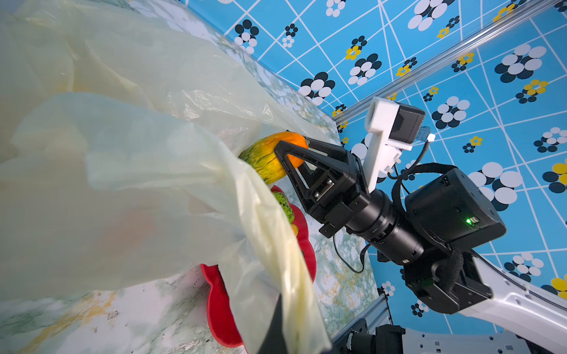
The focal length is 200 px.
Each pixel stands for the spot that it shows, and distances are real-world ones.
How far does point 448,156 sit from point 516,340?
52.8 cm

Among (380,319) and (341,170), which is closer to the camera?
(341,170)

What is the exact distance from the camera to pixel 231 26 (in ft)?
1.782

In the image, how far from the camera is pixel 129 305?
23.2 centimetres

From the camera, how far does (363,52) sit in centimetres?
69.8

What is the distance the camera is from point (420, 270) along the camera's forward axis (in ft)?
0.764

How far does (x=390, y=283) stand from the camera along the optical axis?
2.463ft

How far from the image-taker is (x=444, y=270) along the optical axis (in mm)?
219

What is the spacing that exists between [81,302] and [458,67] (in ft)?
3.547

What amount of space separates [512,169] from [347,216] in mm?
723

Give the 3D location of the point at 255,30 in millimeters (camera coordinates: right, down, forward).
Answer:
(-118, -356, 566)

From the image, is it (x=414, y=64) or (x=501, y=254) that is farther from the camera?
(x=414, y=64)

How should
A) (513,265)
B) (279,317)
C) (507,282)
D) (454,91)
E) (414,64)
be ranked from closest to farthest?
1. (279,317)
2. (507,282)
3. (513,265)
4. (454,91)
5. (414,64)

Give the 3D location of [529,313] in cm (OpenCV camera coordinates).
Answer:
(26.8, 16.2, 22.8)

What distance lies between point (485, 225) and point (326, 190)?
14.8 centimetres

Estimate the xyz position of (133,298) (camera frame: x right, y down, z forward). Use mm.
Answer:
(-194, 150, 236)

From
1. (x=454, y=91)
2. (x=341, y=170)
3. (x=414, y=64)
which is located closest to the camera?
(x=341, y=170)

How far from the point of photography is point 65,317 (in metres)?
0.196

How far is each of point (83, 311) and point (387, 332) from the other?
517 millimetres

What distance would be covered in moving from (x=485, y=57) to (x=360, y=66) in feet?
1.372

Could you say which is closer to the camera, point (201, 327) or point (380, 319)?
point (201, 327)

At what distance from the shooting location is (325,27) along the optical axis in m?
0.594

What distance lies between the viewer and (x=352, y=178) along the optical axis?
0.652ft
